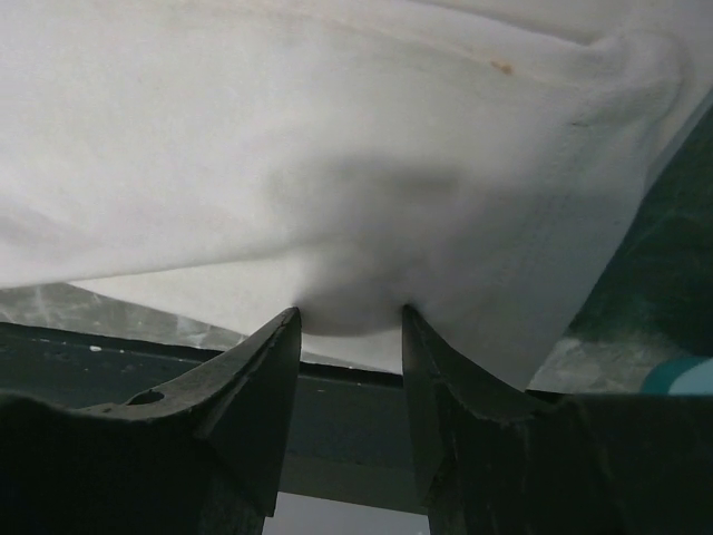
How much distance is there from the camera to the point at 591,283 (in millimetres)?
129

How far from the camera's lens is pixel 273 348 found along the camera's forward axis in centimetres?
10.9

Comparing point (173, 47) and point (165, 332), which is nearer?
point (173, 47)

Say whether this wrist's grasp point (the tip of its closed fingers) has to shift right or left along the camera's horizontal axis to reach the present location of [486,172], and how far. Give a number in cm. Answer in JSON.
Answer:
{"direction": "right", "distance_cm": 3.6}

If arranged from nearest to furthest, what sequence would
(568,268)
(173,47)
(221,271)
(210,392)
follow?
(210,392), (173,47), (568,268), (221,271)

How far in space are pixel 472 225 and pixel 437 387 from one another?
0.178ft

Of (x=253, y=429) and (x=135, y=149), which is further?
(x=135, y=149)

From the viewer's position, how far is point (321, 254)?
0.136m

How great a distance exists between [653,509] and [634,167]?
0.317 ft

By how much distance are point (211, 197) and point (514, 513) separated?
0.114 m

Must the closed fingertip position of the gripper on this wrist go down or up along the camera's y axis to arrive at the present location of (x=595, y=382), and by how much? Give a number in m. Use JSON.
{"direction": "down", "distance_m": 0.024}

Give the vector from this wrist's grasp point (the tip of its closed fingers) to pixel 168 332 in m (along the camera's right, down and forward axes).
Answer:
(-0.076, 0.010, 0.032)

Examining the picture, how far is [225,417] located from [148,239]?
0.292 feet

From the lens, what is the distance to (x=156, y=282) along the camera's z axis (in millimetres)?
157

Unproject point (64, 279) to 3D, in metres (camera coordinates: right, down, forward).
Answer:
(-0.110, 0.005, 0.157)

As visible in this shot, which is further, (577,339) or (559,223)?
(577,339)

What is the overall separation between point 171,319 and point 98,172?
0.067m

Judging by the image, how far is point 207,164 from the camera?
124mm

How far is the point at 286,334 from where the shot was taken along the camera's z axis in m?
0.125

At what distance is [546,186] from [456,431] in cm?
7.2

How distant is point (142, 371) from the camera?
0.659 ft

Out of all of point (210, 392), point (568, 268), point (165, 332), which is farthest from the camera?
point (165, 332)

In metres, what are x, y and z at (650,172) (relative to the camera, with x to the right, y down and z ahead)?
(0.069, -0.023, 0.105)

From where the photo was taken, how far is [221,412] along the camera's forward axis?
0.233 ft

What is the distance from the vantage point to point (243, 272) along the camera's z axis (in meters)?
0.148

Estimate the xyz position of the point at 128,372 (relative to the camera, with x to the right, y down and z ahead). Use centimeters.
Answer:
(-11.1, 5.0, 20.4)

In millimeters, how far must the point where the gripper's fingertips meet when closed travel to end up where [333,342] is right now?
18
